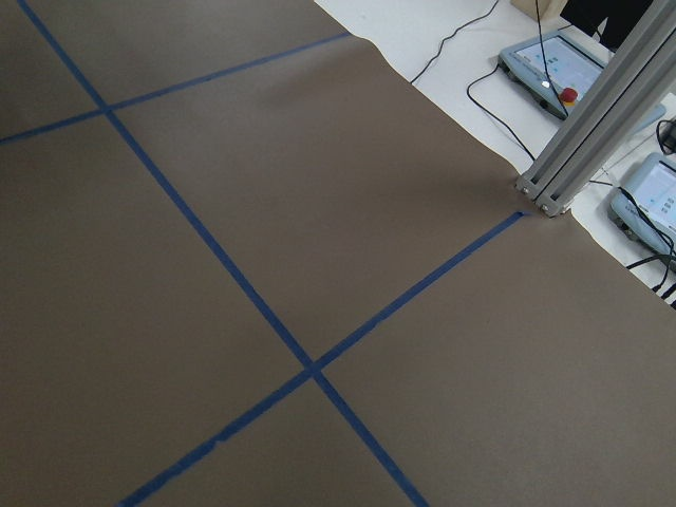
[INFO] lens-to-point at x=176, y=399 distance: 16 inches
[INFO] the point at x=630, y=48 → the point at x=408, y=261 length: 12 inches
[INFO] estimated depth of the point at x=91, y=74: 24 inches
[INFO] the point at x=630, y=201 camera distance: 31 inches
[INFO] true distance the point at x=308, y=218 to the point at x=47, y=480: 13 inches
